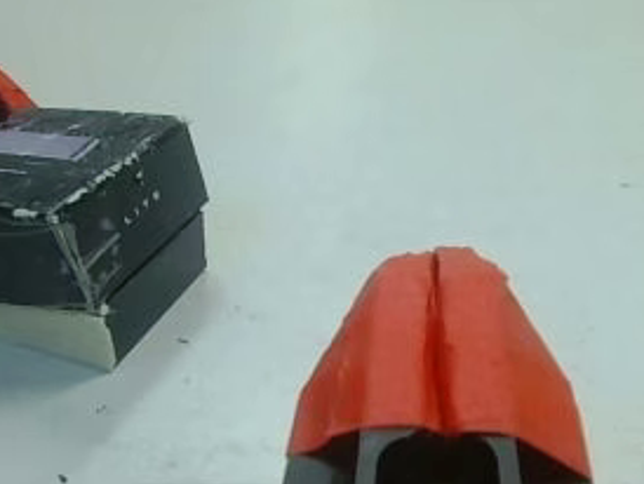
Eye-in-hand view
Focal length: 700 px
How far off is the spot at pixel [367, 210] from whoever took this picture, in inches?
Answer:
9.8 in
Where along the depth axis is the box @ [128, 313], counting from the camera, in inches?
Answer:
7.1 in
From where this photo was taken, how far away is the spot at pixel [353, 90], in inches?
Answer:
13.1 in
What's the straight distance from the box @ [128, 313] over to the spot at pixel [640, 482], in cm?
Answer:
13.1 cm
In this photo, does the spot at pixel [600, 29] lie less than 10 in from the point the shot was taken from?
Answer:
No
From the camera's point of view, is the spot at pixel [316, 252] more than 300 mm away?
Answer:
No
